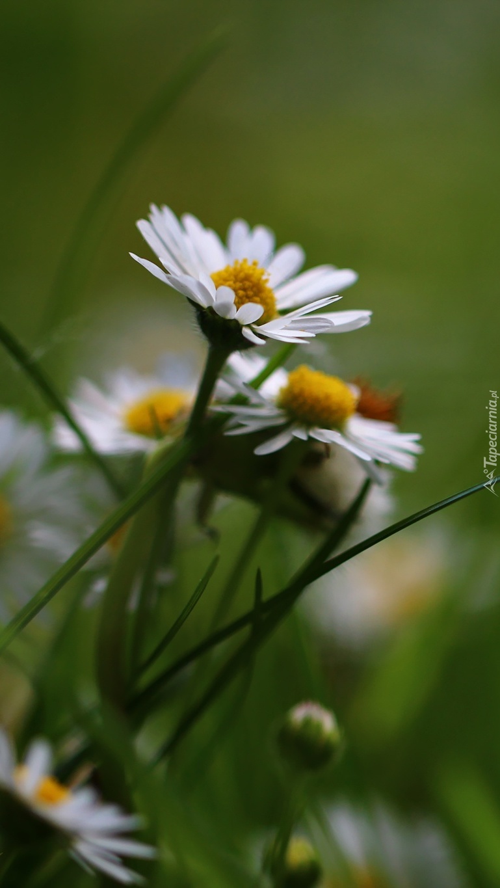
Input: What is the distance between the camera and the yellow disc floret @ <317, 399>?
A: 6.2 cm
B: 11.7 cm
C: 3.2 cm
D: 22.1 cm
Output: B
Input: The white petal @ <313, 286> is how far from the camera?
A: 8.2 cm
B: 18.5 cm
C: 27.9 cm
D: 12.3 cm
Output: D
Input: For the hairy flower stem @ <140, 556> and the curved grass blade @ <118, 173>, which is farther from the camera?
A: the curved grass blade
B: the hairy flower stem
Output: A
Input: Checking: how far is the point at <325, 508> from my camera right now?
A: 12.6 cm
B: 20.2 cm
C: 7.9 cm
D: 4.9 cm
Output: A
Input: Given 40 cm, is the point at <380, 633> nearer the camera than that?
A: No
B: Yes
Output: B
Input: Between the point at <38, 497> and the point at <136, 611>, what's closest to the camera?
A: the point at <38, 497>
B: the point at <136, 611>
Output: B
Input: Give the 3D distance separating the white petal @ <313, 286> and the yellow disc floret @ <317, 399>.
Output: 1.3 cm.
Input: Estimate the real-world distance between the curved grass blade @ <118, 173> and the hairy flower stem @ <140, 556>.
A: 6.8 cm
B: 13.5 cm
Output: A
